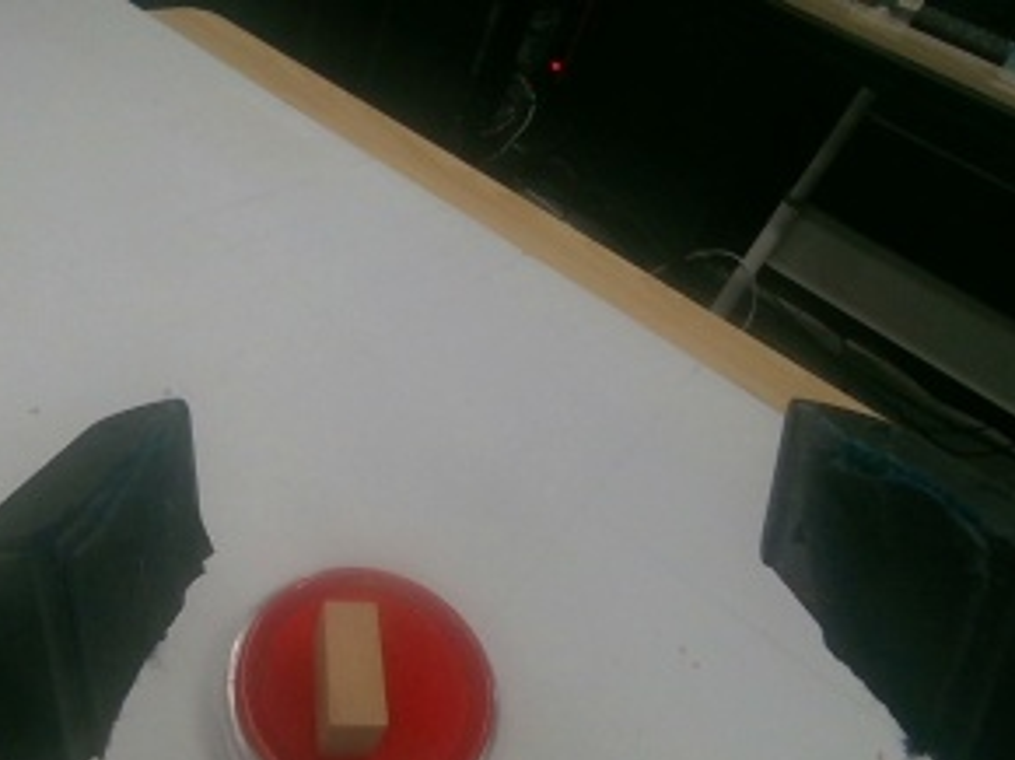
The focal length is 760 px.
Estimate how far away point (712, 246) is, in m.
1.66
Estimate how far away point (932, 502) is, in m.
0.07
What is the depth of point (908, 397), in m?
1.57
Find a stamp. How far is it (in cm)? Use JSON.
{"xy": [351, 677], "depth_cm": 19.2}
